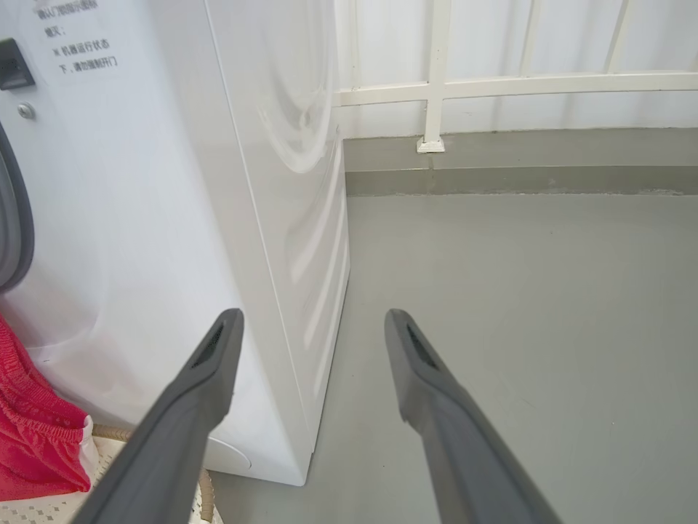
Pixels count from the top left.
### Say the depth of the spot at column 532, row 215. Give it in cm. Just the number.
82.2

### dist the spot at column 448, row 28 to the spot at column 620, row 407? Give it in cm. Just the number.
77.1

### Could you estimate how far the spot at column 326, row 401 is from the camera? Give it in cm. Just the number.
50.5

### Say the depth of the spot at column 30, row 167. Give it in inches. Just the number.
7.3

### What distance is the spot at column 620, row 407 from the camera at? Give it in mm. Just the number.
486

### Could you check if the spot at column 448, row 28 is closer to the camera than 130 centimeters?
yep

